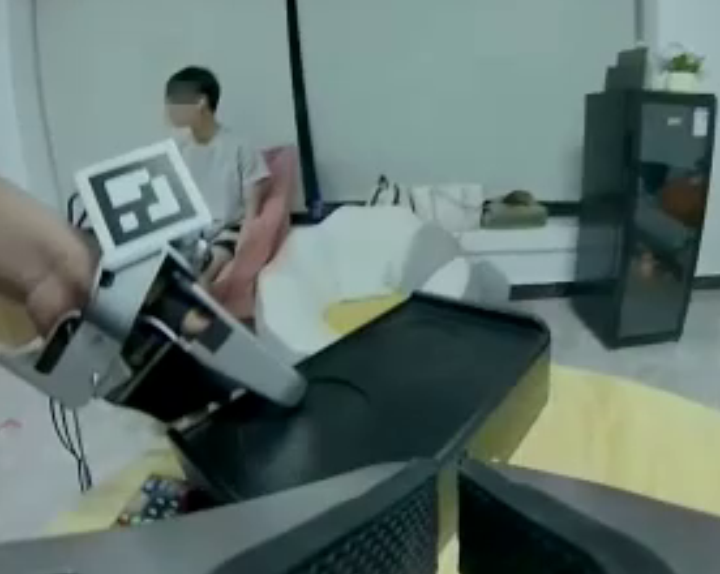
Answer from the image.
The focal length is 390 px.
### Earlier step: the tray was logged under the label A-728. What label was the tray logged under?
A-728

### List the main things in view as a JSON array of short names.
["hand", "grey gripper-like device", "black-and-white square marker", "dark tray", "seated person", "pink seat", "white soft seat", "dark cabinet", "potted plant", "bags", "dark gripper jaws"]

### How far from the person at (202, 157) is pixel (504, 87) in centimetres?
144 cm.

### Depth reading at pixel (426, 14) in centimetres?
163 cm.

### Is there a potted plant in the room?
Yes, there is.

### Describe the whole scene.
A hand holds a grey gripper-like device with a black-and-white square marker over a dark tray, and dark jaws show at the bottom edge. Behind it, someone in a light T-shirt sits near pink and white soft seats. A dark cabinet stands on the right, and there is yellow on the floor.

